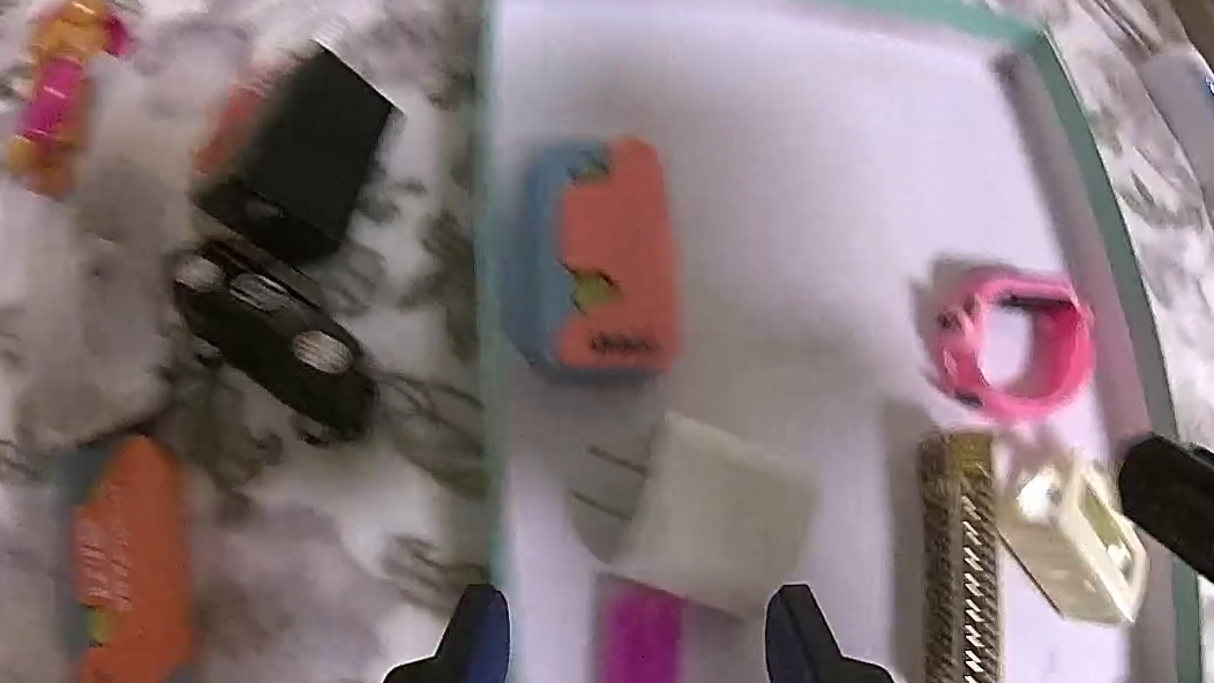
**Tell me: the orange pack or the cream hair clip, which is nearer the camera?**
The orange pack

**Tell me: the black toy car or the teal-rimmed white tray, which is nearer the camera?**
The black toy car

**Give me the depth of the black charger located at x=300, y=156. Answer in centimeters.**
16.1cm

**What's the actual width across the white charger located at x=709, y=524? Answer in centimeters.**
4.3cm

